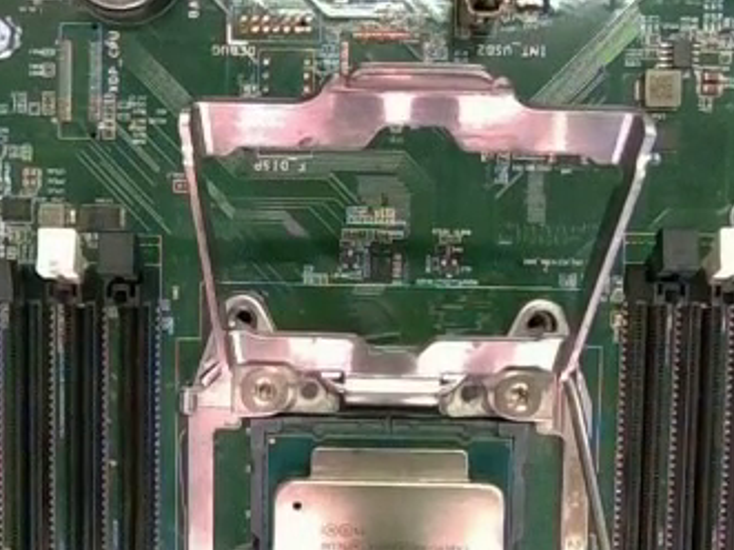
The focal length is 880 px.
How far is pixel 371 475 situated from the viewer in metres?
0.157

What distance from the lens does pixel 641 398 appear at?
164 millimetres

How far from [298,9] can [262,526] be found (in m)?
0.095

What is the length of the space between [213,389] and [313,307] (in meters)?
0.024

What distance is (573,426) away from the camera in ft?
0.539

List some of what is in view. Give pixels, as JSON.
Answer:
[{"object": "thin silvery square-framed cpu cover", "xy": [406, 103]}]

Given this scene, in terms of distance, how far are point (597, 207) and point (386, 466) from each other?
0.202 feet

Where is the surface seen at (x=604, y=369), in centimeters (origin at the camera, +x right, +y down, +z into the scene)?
(4.4, 1.8, 16.4)

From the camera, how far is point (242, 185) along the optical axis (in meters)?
0.163

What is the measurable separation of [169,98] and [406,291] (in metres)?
0.057

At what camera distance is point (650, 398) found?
0.164 m

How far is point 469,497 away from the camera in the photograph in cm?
15.8

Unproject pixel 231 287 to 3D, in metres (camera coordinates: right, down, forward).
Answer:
(-0.025, 0.002, 0.164)

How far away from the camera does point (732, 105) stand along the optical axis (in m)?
0.164

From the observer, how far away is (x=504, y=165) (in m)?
0.164
